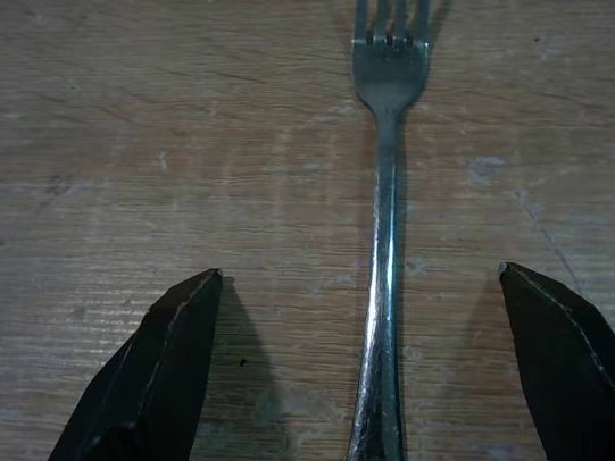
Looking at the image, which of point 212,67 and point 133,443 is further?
point 212,67

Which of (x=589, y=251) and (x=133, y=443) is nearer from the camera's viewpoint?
(x=133, y=443)

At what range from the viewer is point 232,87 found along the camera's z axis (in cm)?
14.4

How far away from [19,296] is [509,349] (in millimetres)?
124

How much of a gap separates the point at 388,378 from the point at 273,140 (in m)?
0.073

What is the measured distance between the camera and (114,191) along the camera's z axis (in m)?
0.133

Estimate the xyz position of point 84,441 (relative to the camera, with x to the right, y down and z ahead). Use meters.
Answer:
(-0.029, 0.028, 0.062)

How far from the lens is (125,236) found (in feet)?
0.418

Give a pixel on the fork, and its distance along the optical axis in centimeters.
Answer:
[387,233], 12.1 centimeters

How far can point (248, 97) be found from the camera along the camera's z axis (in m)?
0.143

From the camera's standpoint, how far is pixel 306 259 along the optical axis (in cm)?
12.0

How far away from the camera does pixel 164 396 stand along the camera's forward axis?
73mm

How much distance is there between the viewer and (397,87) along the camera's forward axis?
0.451 feet

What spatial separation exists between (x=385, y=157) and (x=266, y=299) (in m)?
0.051

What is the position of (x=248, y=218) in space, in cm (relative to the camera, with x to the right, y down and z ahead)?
(-1.6, -0.3, 12.6)

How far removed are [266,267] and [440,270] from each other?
0.044 meters

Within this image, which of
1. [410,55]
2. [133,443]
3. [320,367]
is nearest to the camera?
[133,443]

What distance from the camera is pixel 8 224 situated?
0.433ft
